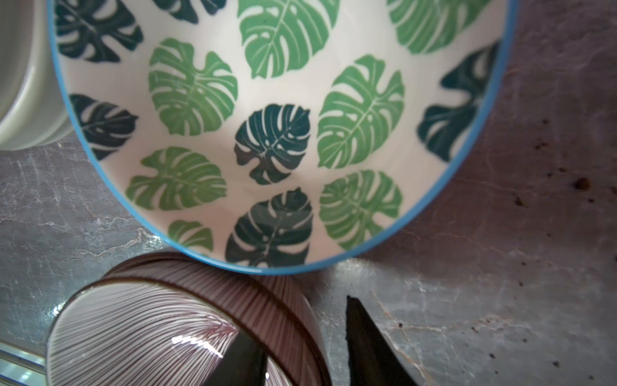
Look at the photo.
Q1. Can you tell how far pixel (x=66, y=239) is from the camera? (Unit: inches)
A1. 6.5 in.

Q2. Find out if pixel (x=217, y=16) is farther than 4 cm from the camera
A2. Yes.

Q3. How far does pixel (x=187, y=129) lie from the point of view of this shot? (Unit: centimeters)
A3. 9.4 cm.

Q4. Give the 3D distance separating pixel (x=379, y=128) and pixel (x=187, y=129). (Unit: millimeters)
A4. 80 mm.

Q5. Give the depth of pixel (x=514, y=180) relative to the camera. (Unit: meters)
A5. 0.111 m.

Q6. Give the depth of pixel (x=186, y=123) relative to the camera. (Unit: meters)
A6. 0.095 m.

